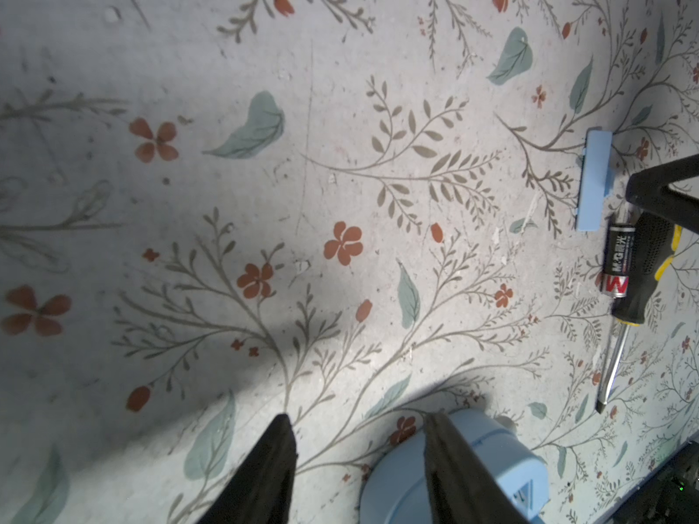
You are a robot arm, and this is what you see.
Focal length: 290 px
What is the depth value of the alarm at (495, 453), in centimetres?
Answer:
13.0 centimetres.
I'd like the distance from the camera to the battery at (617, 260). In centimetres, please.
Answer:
19.4 centimetres, roughly.
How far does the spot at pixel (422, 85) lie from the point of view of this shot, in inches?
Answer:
Looks like 4.7 inches.
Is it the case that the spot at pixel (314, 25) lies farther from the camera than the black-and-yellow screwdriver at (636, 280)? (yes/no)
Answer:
No.
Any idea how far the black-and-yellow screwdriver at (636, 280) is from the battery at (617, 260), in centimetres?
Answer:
Roughly 2.6 centimetres in a straight line.
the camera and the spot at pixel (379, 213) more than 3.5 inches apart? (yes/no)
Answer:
Yes.
